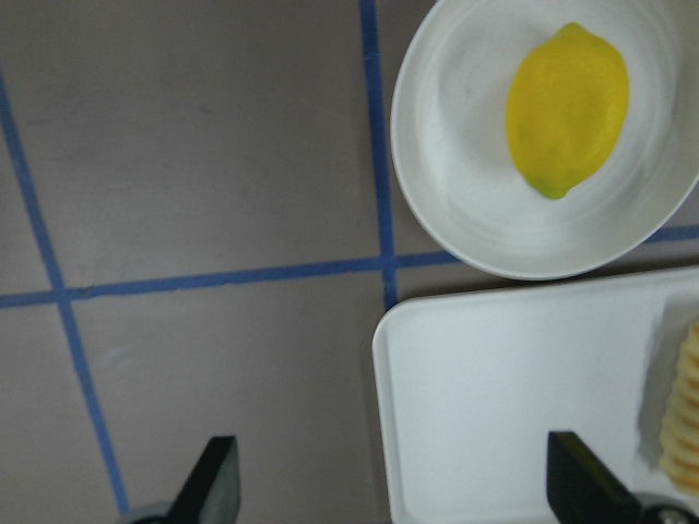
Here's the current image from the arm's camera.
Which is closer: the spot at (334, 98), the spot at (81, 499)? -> Closer: the spot at (334, 98)
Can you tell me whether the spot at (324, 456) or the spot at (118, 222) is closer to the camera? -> That would be the spot at (118, 222).
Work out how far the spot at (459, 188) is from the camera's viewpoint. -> It's 33.3 centimetres away.
